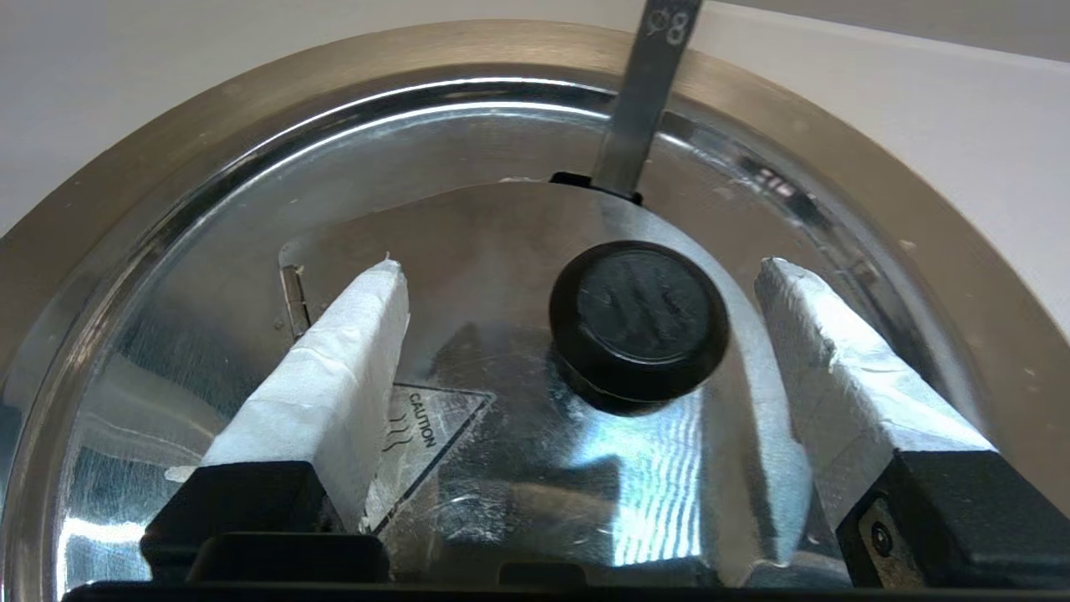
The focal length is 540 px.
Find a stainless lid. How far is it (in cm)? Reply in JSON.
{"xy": [384, 145], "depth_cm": 18.1}
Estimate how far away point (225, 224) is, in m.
0.160
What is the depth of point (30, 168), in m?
0.172
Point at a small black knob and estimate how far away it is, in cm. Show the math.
Pixel: (637, 303)
Edge pixels: (550, 321), (727, 321)
Span in pixels = 727 - 550 = 177 px
Actual span ~ 4.0 cm
Depth = focal length * actual span / span in pixels = 540 * 4.0 / 177 = 12.2 cm
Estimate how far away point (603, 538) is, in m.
0.119
